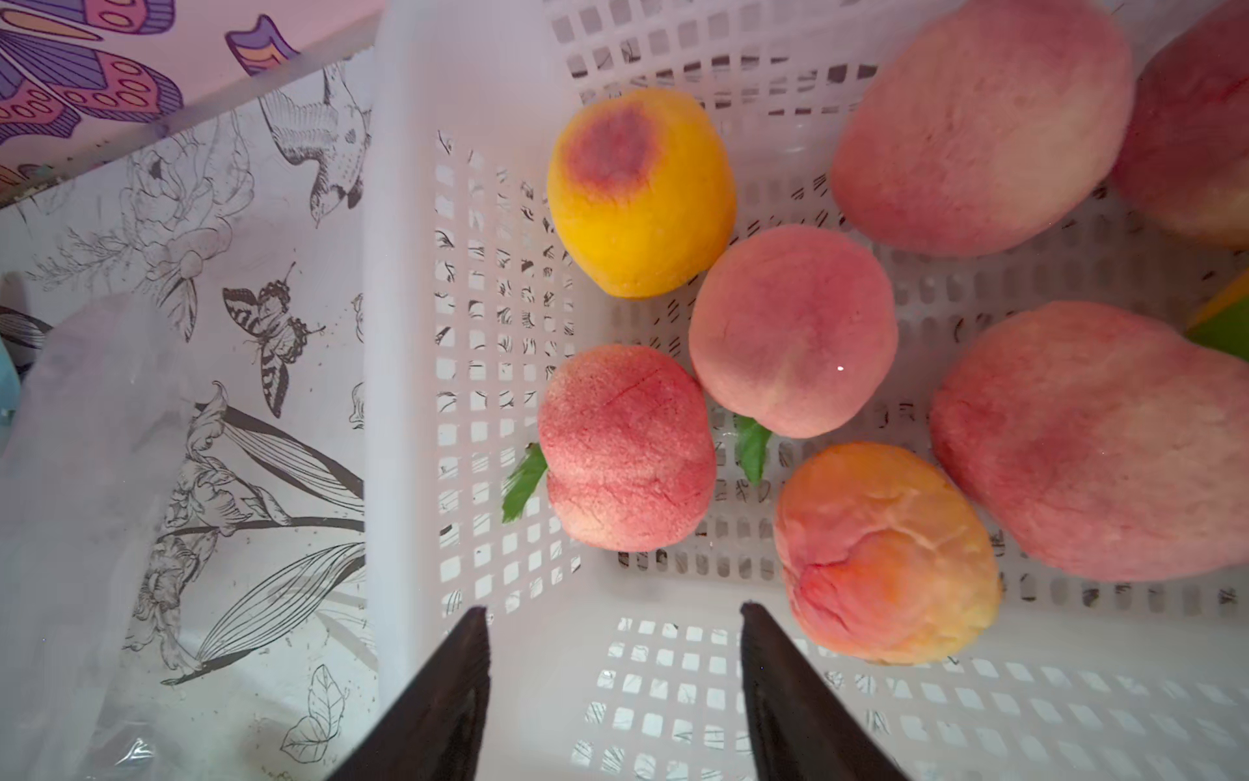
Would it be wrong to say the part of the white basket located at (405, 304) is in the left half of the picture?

no

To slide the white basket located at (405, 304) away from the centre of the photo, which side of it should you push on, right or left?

right

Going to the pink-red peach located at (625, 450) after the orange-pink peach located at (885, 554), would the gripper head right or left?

left

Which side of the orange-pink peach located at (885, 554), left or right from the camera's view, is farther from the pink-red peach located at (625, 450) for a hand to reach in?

right

